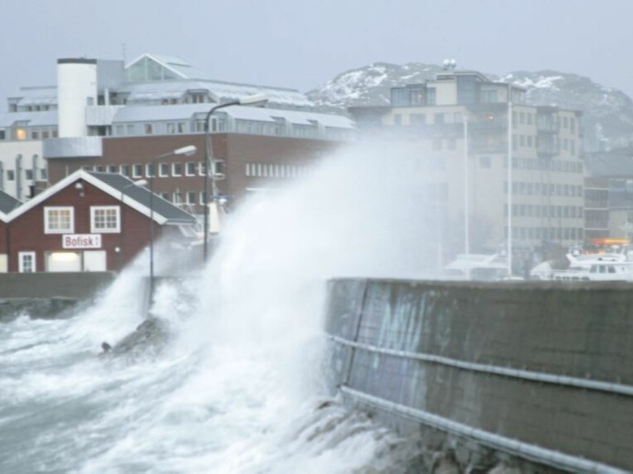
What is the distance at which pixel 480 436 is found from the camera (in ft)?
42.7

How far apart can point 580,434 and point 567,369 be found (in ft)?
2.25

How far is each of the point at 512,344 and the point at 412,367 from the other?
3111mm

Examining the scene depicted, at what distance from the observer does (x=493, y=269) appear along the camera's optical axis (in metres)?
49.5

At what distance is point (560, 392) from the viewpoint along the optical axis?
1160cm

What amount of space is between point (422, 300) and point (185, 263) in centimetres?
5011

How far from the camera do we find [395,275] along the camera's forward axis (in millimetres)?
36067

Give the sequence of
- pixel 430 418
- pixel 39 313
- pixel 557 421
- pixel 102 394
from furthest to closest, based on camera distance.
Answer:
pixel 39 313 → pixel 102 394 → pixel 430 418 → pixel 557 421

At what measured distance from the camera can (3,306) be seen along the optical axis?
62.8 m

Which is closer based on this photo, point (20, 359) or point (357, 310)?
point (357, 310)

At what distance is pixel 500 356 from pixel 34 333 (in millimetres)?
41630

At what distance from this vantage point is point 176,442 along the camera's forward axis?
64.2 feet

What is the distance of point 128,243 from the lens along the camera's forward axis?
6992 cm

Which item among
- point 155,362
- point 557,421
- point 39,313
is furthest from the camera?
point 39,313

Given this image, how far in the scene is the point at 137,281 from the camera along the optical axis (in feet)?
192

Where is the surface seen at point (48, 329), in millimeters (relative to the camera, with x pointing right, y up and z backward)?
(-10411, -3611, -53844)

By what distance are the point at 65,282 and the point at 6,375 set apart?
102 feet

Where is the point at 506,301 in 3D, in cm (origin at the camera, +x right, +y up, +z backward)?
(181, -61, -1325)

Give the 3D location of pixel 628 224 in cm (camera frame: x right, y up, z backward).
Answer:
(1239, 48, -5539)

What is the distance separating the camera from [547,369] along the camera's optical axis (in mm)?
11939

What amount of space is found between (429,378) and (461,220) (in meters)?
44.8

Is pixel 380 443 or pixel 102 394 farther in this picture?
pixel 102 394

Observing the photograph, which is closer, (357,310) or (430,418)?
(430,418)
